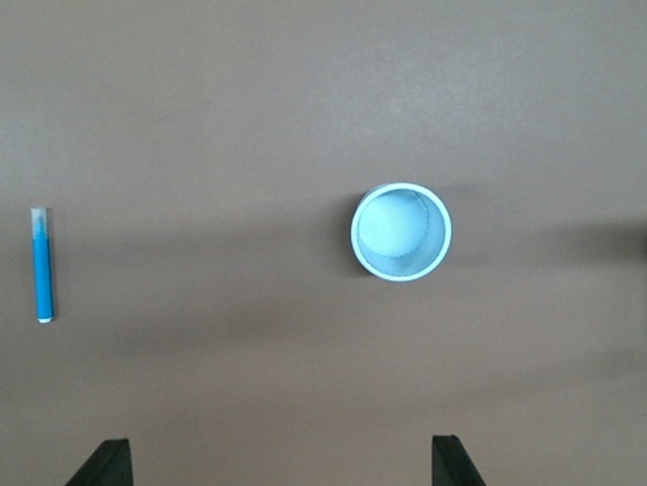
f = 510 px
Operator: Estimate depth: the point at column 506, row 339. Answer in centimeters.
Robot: 57.5 cm
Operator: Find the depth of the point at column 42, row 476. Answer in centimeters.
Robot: 62.0 cm
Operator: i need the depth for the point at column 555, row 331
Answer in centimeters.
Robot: 57.2 cm
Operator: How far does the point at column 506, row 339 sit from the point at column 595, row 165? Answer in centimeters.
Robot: 20.9 cm
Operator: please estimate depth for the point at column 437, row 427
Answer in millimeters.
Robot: 596 mm
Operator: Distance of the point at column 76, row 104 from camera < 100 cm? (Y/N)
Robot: Y
